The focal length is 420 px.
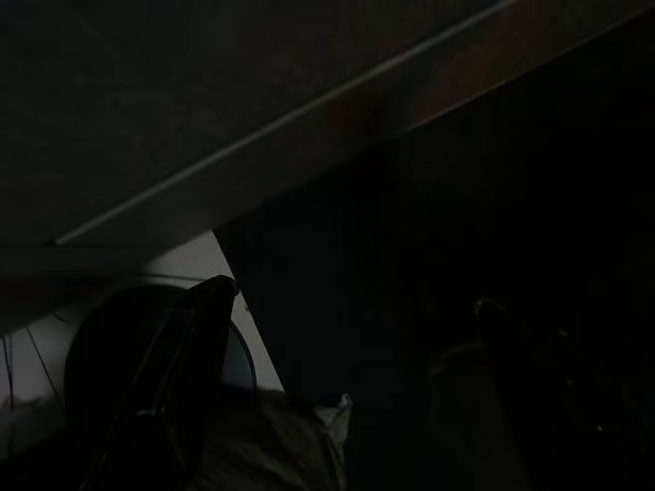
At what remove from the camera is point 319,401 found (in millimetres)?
644

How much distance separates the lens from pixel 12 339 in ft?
2.17

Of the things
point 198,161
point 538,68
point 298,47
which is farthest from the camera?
point 538,68

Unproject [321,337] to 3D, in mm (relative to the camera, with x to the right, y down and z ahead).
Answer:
(-14, 149, 648)

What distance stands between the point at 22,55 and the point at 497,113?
23.03 inches

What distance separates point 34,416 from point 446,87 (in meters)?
0.78

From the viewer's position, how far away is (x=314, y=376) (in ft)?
2.12

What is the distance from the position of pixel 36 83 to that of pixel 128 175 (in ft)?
0.42

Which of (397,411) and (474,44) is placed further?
(397,411)

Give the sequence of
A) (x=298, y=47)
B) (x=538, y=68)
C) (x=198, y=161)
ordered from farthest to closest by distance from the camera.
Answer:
(x=538, y=68) → (x=198, y=161) → (x=298, y=47)

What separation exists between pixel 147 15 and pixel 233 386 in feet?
1.87

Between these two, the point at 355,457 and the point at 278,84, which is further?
the point at 355,457

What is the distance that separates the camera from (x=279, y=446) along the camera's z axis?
1.810 feet

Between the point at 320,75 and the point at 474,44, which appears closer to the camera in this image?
the point at 320,75

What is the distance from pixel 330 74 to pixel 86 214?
22.2 centimetres

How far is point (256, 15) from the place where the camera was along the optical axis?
0.656 ft

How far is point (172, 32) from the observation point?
186mm

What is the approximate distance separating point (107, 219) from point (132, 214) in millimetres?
22

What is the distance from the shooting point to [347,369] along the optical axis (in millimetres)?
642

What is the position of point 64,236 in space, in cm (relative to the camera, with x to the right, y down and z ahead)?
(-23.1, -0.3, 36.2)

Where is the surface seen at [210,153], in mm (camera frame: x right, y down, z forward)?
(-96, -69, 332)

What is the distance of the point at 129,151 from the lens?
10.60 inches

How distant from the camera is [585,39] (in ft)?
1.89
